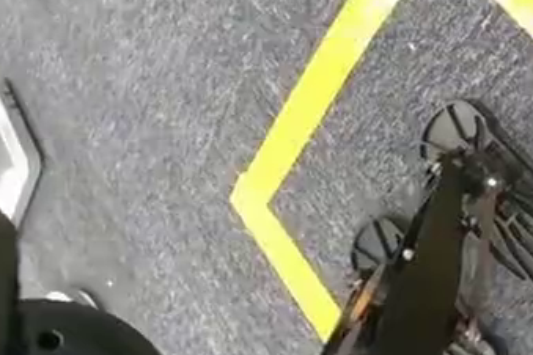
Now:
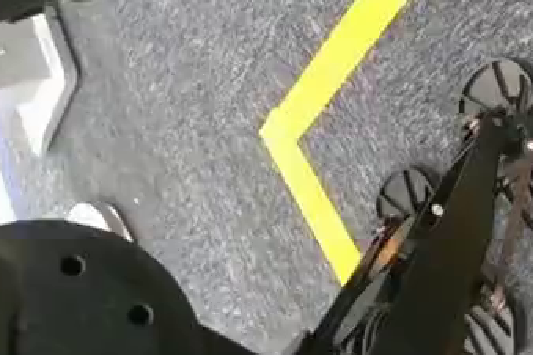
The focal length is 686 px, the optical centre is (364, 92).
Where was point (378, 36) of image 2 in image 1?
[337, 92]
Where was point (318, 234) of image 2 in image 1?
[296, 295]
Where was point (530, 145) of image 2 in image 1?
[491, 182]
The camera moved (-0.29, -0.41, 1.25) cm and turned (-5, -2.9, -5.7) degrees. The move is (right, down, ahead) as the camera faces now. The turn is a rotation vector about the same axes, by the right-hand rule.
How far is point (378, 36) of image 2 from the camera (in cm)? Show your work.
Match in image 1: (337, 92)
Lens distortion: small
With the camera's turn undone = (337, 92) rotated by (5, 2.9, 5.7) degrees = (375, 31)
Disparity in y = 31 − 36 = -5 px, too small to triangulate
Estimated depth ≈ 42.3 cm
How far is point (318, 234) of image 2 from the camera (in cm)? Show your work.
Match in image 1: (296, 295)
Lens distortion: small
With the camera's turn undone = (296, 295) rotated by (5, 2.9, 5.7) degrees = (316, 225)
Disparity in y = 225 − 234 = -9 px, too small to triangulate
Estimated depth ≈ 45.8 cm
